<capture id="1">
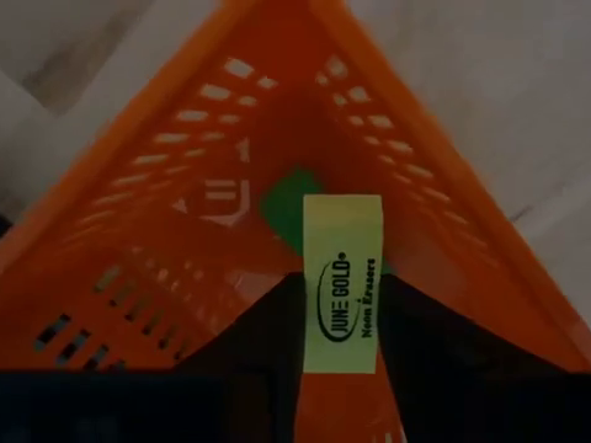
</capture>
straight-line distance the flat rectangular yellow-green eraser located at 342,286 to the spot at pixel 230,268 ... 5.4 centimeters.
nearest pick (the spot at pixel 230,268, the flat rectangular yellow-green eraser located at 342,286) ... The flat rectangular yellow-green eraser located at 342,286.
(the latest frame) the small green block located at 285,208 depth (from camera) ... 13.2 centimeters.
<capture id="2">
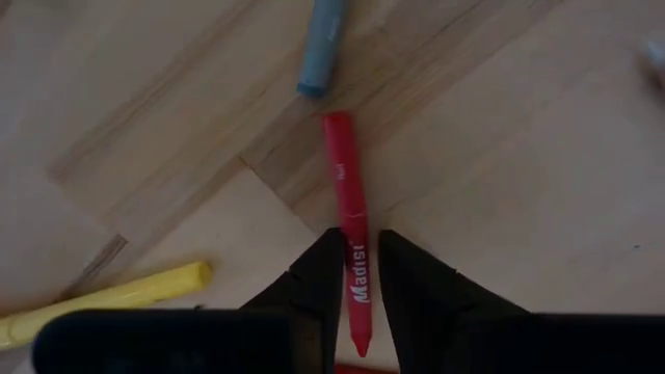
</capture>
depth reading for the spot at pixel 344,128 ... 8.4 centimeters.
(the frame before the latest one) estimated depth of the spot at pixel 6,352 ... 10.1 centimeters.
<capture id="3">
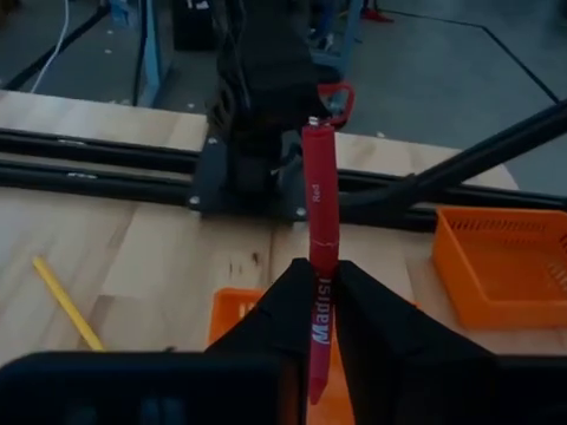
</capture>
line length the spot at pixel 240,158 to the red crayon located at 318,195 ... 27.8 centimeters.
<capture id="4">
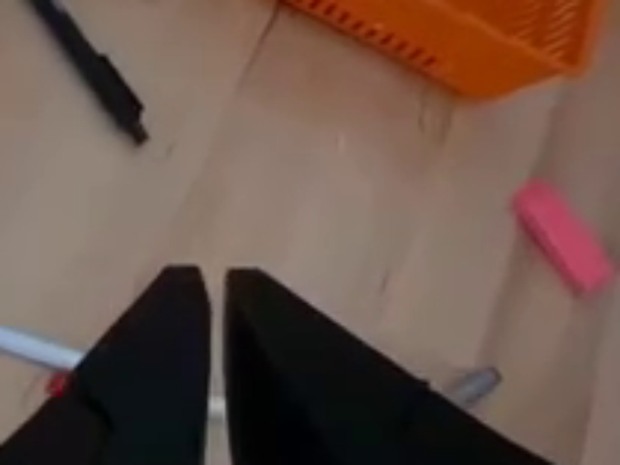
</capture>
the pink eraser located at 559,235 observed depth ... 43.7 centimeters.
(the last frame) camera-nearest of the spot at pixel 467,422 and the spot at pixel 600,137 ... The spot at pixel 467,422.
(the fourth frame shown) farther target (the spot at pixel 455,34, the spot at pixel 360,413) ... The spot at pixel 455,34.
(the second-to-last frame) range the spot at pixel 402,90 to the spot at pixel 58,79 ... 214.5 centimeters.
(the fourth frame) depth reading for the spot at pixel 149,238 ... 36.9 centimeters.
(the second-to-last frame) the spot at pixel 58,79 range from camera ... 218.3 centimeters.
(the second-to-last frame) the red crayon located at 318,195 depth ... 9.6 centimeters.
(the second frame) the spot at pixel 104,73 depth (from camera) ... 8.5 centimeters.
